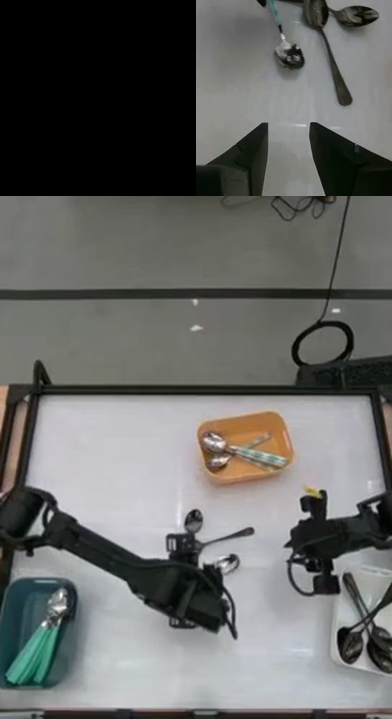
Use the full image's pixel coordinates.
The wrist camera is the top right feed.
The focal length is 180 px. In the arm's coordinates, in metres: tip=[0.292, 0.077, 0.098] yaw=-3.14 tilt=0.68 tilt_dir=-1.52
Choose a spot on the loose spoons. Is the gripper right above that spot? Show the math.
Loose spoons: at (289, 56)
Spot straight below the gripper: (283, 142)
Error right in the picture ≈ 0.009 m
Error up in the picture ≈ 0.108 m
Picture right, in the arm's axes = (cos(yaw), sin(yaw)) = (cos(-3.14), sin(-3.14)) = (-1.000, -0.002)
Picture up, in the arm's axes = (-sin(yaw), cos(yaw)) = (0.002, -1.000)
Move = error right · picture right + error up · picture up = 0.009 · (-1.000, -0.002) + 0.108 · (0.002, -1.000) = (-0.009, -0.108) m
Goal = tip + move = (0.292, 0.077) + (-0.009, -0.108) = (0.283, -0.031) m
Length of the move = √((-0.009)² + (-0.108)²) = 0.108 m
Lined up (within 0.02 m)? 0.108 ≥ 0.02, so no
